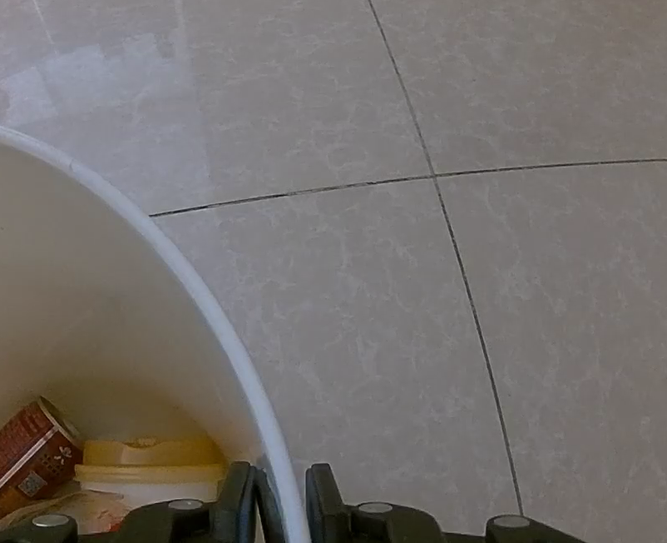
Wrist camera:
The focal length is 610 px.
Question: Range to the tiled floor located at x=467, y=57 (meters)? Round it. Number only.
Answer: 0.46

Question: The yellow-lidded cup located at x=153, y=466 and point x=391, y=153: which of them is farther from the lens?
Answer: point x=391, y=153

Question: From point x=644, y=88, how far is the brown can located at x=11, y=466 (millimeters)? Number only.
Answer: 540

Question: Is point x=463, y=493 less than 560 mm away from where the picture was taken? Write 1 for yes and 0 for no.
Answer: 1

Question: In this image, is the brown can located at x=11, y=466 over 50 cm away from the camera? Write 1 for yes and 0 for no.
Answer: 0

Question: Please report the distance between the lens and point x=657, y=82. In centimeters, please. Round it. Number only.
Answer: 47

